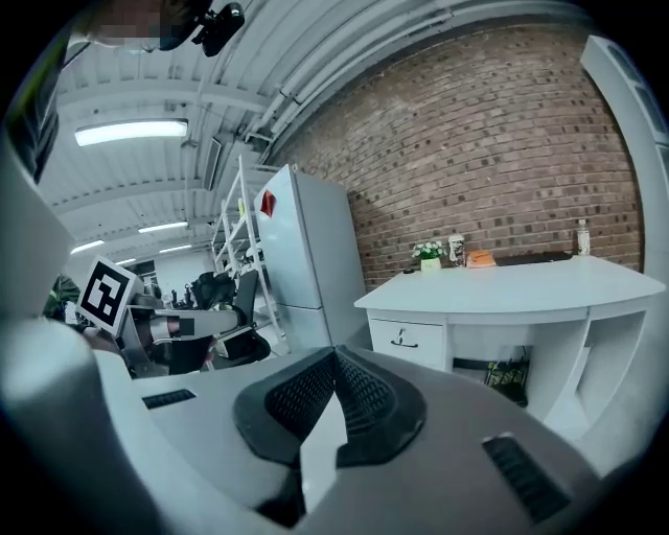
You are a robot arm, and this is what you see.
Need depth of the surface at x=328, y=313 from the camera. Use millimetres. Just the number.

915

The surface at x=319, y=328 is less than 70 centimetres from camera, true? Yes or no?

no

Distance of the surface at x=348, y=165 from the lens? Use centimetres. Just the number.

117

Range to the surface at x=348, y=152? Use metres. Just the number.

1.13

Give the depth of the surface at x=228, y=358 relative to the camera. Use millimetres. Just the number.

827

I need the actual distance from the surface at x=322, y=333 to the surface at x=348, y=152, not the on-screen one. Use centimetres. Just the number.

138

